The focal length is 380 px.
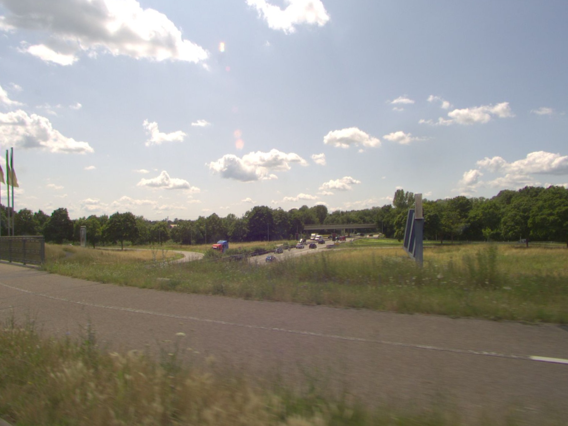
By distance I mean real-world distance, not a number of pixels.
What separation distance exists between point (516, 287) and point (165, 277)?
736cm

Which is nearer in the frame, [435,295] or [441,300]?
[441,300]

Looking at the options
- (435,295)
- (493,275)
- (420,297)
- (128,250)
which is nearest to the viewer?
(420,297)

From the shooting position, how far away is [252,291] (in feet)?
24.5

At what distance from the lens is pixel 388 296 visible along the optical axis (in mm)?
6597

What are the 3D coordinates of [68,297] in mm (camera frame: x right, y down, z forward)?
(-4363, 1648, 7285)

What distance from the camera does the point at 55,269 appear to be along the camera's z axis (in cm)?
1113

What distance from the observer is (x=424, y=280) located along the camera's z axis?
8.55 m

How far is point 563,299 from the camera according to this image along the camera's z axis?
6436 millimetres

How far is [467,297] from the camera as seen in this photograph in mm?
6259

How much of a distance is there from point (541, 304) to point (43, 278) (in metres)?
11.5

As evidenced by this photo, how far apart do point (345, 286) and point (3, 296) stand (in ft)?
24.3

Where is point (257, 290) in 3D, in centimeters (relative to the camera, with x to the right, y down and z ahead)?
(-54, 150, 750)

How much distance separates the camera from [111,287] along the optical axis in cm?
847

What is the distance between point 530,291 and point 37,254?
560 inches

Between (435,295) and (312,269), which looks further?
(312,269)

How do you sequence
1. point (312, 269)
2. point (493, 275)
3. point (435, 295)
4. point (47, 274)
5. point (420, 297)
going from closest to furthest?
point (420, 297), point (435, 295), point (493, 275), point (312, 269), point (47, 274)

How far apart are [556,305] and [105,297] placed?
811 cm

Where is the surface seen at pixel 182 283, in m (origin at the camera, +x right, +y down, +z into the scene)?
(-2.27, 1.50, 8.19)

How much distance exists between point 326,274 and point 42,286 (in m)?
6.91

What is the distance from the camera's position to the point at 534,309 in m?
5.98

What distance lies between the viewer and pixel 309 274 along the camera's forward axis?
31.0ft

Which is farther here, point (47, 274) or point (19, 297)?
point (47, 274)
